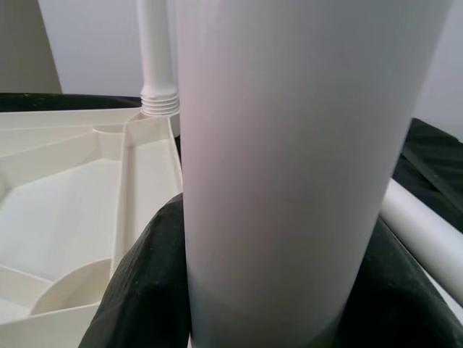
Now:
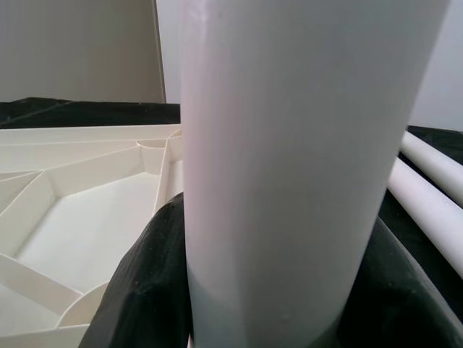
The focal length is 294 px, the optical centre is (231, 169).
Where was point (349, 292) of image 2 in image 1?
on the gripper
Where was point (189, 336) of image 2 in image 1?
on the gripper
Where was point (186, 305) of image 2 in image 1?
on the gripper
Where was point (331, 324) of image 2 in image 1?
on the gripper
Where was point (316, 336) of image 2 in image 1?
on the gripper
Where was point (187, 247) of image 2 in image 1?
on the gripper
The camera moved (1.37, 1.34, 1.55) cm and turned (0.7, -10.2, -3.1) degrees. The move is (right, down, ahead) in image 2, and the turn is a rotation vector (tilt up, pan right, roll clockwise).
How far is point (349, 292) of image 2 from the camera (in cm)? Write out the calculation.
Same point in image 1: it moves with the camera, so can't triangulate
Depth by eye ≈ 5.8 cm
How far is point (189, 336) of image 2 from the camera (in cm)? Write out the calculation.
Same point in image 1: it moves with the camera, so can't triangulate
Depth by eye ≈ 6.7 cm
